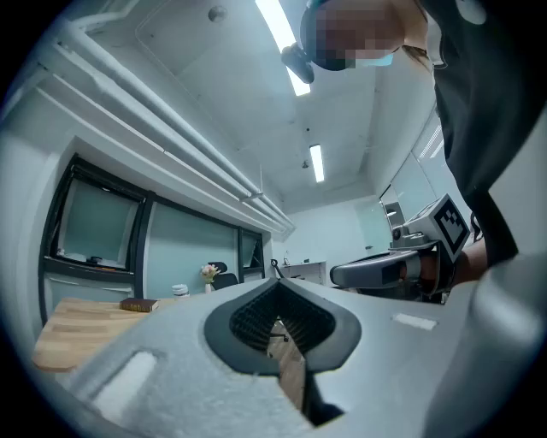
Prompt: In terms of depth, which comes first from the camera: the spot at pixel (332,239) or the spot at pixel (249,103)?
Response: The spot at pixel (249,103).

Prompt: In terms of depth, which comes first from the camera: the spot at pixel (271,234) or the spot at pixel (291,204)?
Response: The spot at pixel (271,234).

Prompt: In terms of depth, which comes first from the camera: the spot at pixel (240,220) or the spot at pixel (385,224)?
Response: The spot at pixel (240,220).

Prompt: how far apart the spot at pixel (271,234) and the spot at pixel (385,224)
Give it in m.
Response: 3.29 meters.

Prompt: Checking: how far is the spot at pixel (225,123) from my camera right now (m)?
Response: 1.89 meters.

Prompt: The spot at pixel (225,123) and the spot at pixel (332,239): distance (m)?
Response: 3.79 meters.

